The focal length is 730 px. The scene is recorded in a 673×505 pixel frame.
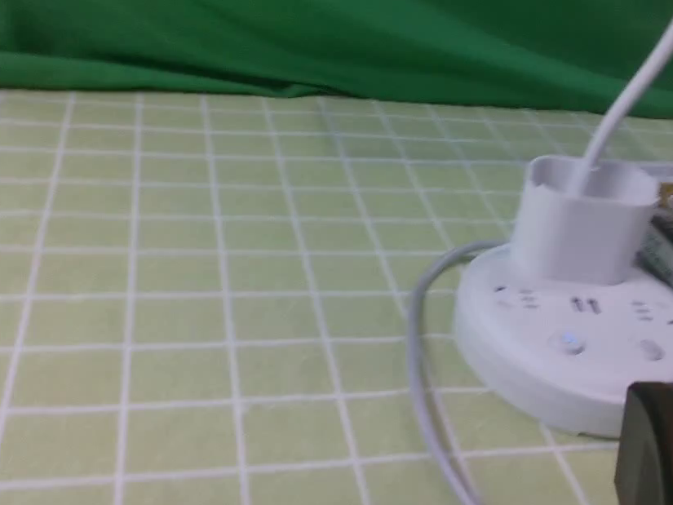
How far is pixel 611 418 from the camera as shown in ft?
1.090

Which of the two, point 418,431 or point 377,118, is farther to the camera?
point 377,118

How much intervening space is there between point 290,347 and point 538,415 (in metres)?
0.128

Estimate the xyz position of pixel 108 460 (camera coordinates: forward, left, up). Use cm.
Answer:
(31.6, 9.3, -8.6)

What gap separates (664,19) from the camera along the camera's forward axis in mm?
655

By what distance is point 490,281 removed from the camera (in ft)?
1.280

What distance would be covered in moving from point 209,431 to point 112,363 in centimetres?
6.4

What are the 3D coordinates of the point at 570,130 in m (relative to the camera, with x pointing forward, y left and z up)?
(0.640, -0.208, 0.108)

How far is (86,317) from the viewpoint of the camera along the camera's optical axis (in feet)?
1.270

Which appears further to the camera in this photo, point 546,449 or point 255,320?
point 255,320

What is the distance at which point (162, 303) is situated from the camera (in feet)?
1.318

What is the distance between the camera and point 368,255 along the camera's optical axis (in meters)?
0.454

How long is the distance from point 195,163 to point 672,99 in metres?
0.455

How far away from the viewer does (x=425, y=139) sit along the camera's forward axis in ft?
1.960

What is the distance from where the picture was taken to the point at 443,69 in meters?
0.648

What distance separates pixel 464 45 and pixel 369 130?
124 millimetres

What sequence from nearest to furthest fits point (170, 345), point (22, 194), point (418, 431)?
point (418, 431)
point (170, 345)
point (22, 194)

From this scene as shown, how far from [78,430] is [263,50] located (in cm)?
39.3

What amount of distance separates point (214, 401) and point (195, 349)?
3.7 cm

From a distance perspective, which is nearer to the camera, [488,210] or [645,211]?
[645,211]

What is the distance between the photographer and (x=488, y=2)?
24.87 inches

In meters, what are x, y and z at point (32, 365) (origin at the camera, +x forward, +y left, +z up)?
(0.357, 0.139, -0.052)

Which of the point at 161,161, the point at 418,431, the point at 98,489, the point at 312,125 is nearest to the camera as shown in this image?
the point at 98,489
